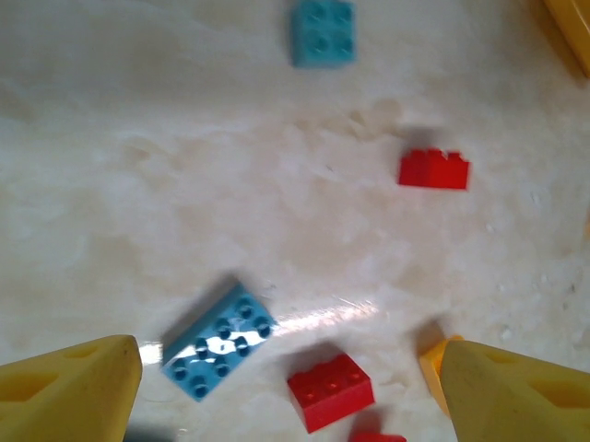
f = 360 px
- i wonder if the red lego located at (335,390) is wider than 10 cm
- nope
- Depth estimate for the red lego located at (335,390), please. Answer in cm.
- 22.4 cm
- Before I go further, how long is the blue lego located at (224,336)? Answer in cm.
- 6.2 cm
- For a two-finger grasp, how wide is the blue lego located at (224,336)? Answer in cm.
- 3.4 cm
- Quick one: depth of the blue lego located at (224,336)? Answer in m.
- 0.203 m
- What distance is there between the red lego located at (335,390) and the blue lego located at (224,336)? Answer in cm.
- 7.9 cm
